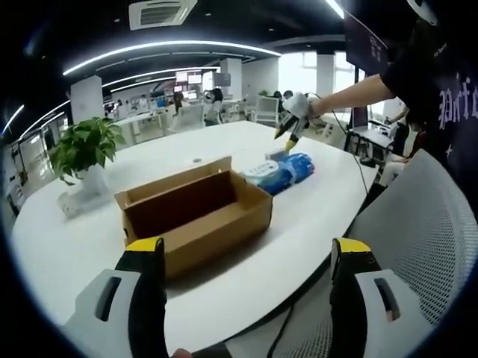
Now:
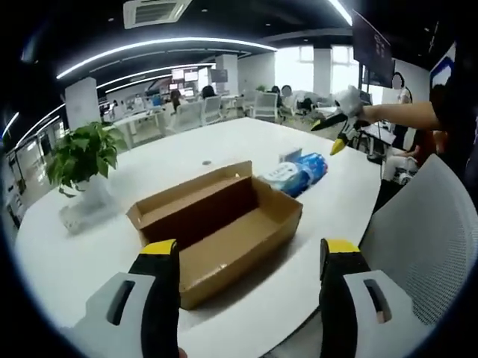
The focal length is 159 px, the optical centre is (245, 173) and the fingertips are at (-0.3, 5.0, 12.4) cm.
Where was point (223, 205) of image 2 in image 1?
[202, 195]
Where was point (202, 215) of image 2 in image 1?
[181, 202]
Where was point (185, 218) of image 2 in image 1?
[167, 204]
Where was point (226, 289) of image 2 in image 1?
[200, 268]
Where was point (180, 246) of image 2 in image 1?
[161, 230]
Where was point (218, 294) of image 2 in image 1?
[192, 271]
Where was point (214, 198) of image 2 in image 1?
[194, 189]
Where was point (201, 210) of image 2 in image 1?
[182, 198]
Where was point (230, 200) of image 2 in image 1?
[208, 191]
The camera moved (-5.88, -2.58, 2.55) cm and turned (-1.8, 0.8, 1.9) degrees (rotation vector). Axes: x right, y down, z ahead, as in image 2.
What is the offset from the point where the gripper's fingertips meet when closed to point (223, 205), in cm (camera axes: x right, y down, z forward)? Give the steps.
Match in image 1: (202, 195)
Lens distortion: small
Corrected for the turn = (202, 195) rotated by (1.8, -0.8, -1.9) degrees = (200, 191)
Parallax in x = 200 − 223 = -23 px
Pixels from centre = 200 − 245 = -45 px
Depth = (focal length × move right − pixels from centre × move ahead) ÷ parallax = (159 × (-5.88) − (-45) × 2.55) ÷ (-23) = (-934.92 − (-114.75)) ÷ (-23) = -820.17 ÷ (-23) = 35.7 cm
Right of the camera ≈ -5.1 cm
Down from the camera ≈ 7.5 cm
From the fingertips = (right, down, depth) − fingertips = (-5.1, 7.5, 35.7) − (-0.3, 5.0, 12.4) = (-4.8, 2.5, 23.3) cm
Between the fingers? no
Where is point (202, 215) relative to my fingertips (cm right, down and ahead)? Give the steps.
Match in image 1: (181, 202)
Lens distortion: too large to triangulate
Estimated depth ≈ 32.2 cm
Right of the camera ≈ -9.4 cm
Down from the camera ≈ 9.0 cm
From the fingertips = (right, down, depth) − fingertips = (-9.4, 9.0, 32.2) − (-0.3, 5.0, 12.4) = (-9.1, 4.0, 19.8) cm
Between the fingers? no
